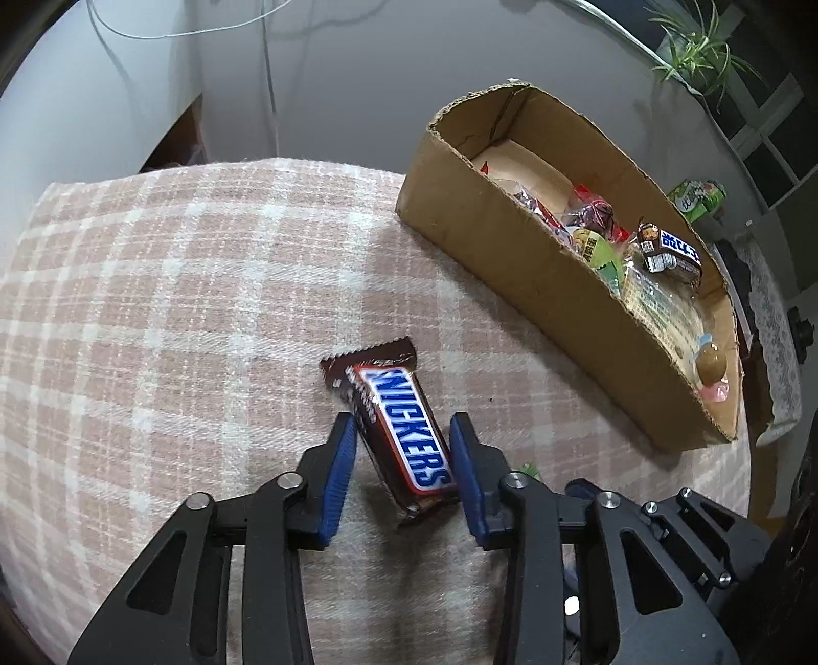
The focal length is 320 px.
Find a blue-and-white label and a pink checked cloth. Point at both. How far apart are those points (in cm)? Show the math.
Blue-and-white label: pixel (399, 402), depth: about 11.4 cm
Pink checked cloth: pixel (172, 310), depth: about 12.0 cm
Gap across the image: about 11.5 cm
Depth gap = 12.0 - 11.4 = 0.6 cm
Distance = sqrt(gap across the image^2 + depth gap^2) = sqrt(11.5^2 + 0.6^2) = 11.5 cm
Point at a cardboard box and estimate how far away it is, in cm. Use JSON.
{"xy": [447, 199], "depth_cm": 13.0}
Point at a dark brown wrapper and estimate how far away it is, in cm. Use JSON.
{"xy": [379, 382], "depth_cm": 11.7}
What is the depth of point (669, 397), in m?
0.118
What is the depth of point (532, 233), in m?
0.110
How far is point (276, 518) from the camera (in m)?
0.064
